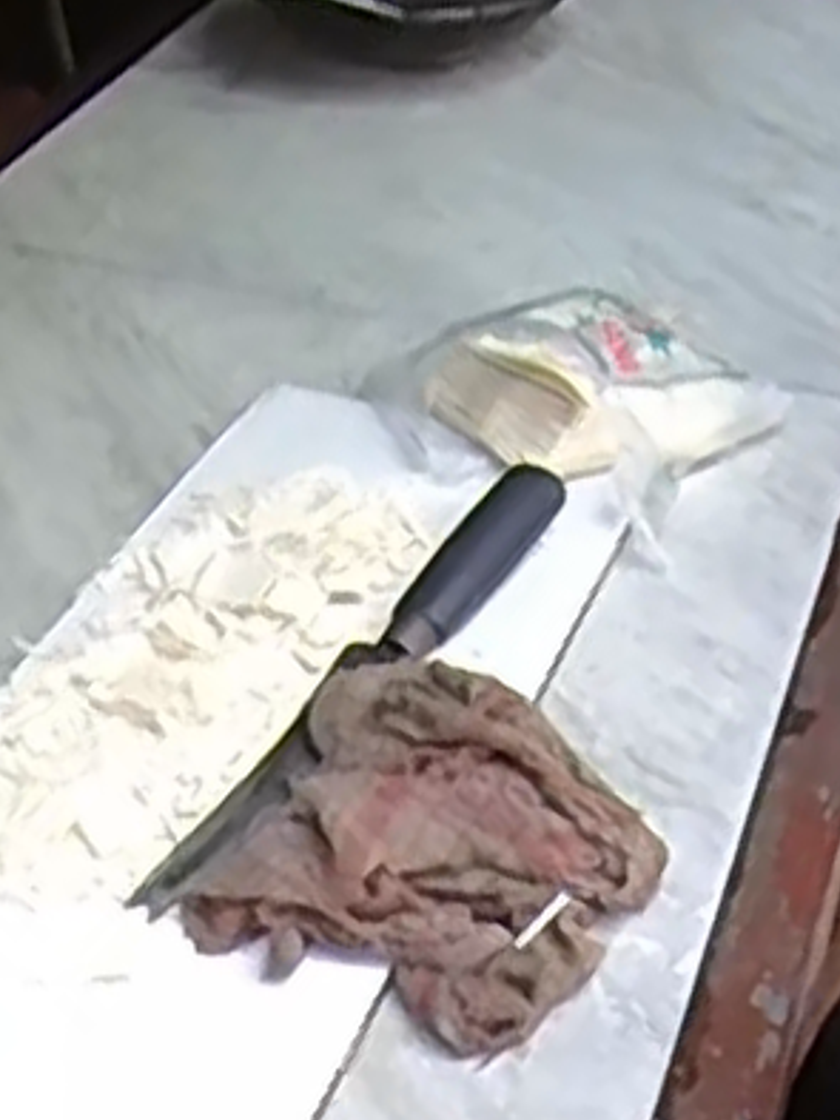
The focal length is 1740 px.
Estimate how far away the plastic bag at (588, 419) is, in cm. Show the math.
Opposite edges: (359, 392), (787, 411)
Physical size across the view ≈ 18.5 cm
Apparent size = √((787 − 359)² + (411 − 392)²) = 428 px
Depth = focal length × physical size ÷ apparent size = 1740 × 18.5 ÷ 428 = 75.2 cm
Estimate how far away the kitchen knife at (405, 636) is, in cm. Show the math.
Opposite edges: (556, 475), (153, 916)
Physical size across the view ≈ 21.3 cm
Apparent size = √((556 − 153)² + (916 − 475)²) = 597 px
Depth = focal length × physical size ÷ apparent size = 1740 × 21.3 ÷ 597 = 62.1 cm
